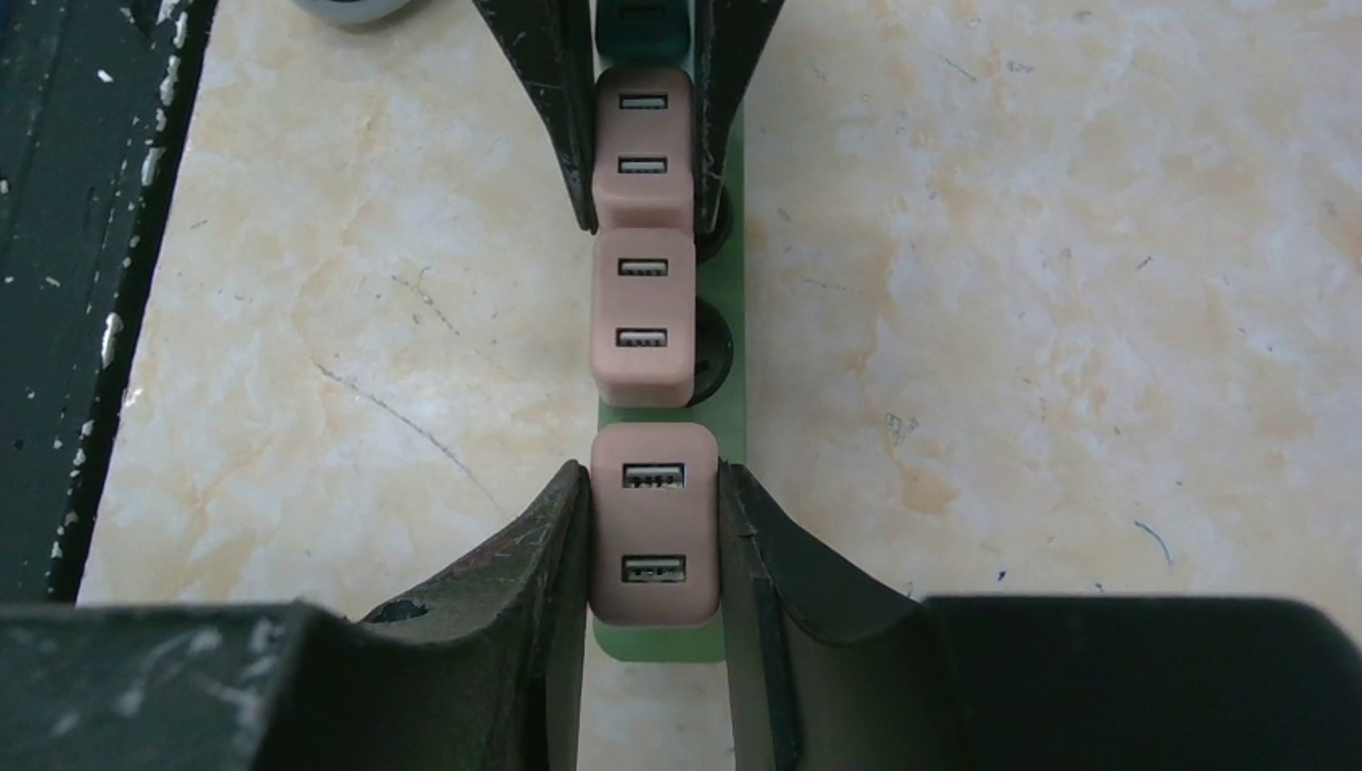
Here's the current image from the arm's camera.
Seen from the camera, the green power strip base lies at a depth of 215 millimeters.
